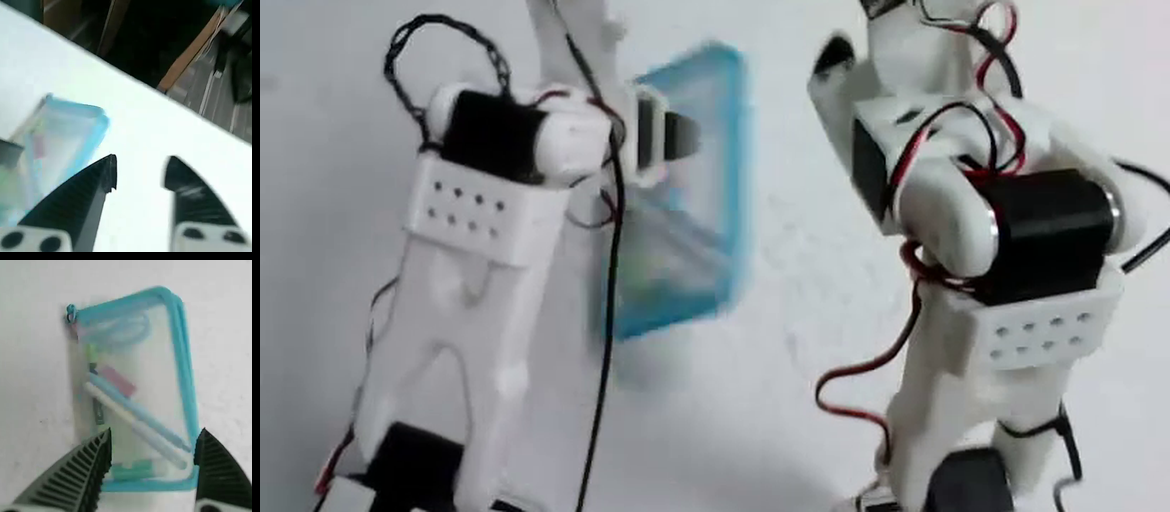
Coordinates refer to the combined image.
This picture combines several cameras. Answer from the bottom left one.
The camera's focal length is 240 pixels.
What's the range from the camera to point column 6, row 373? Roughly 12.0 in.
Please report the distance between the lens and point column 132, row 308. Roughly 13.6 in from the viewpoint.
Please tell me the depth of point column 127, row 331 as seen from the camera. Somewhere near 13.4 in.
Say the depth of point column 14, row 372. Point column 14, row 372 sits about 12.1 in away.
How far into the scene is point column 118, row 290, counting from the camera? I'd say 14.0 in.
